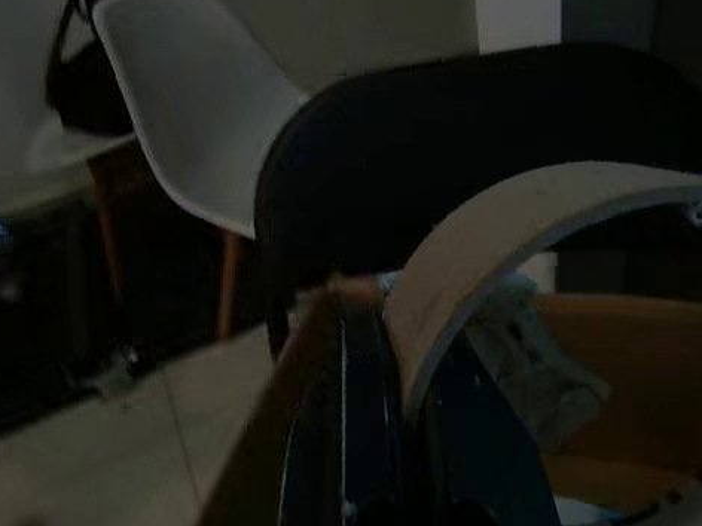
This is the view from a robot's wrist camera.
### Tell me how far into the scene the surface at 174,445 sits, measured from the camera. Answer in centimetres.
105 centimetres

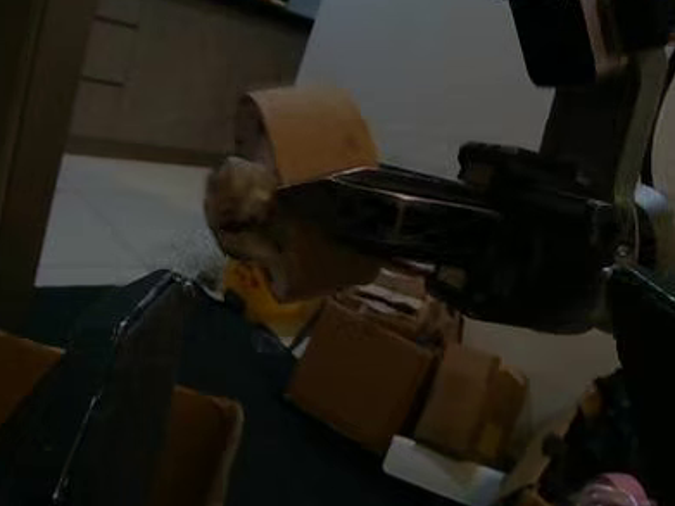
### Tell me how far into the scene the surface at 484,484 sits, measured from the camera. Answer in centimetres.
117 centimetres

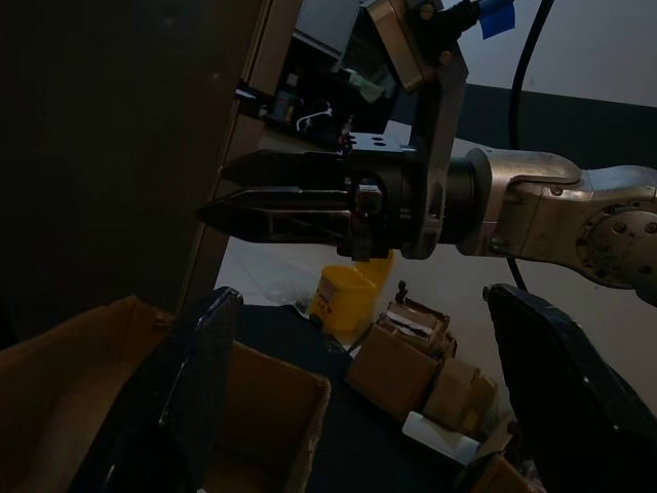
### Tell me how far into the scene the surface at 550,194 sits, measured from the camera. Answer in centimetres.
20 centimetres

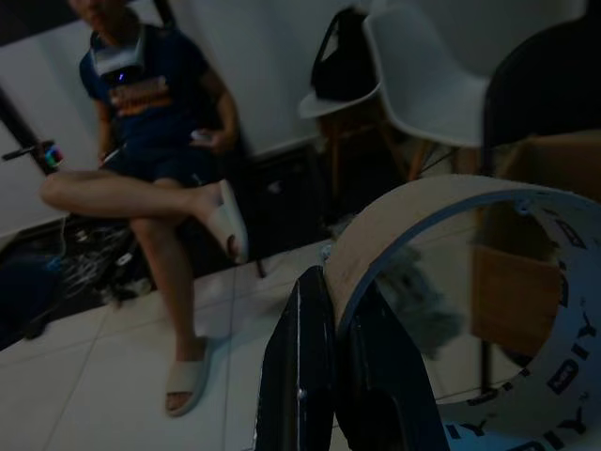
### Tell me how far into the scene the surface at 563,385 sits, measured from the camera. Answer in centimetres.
11 centimetres

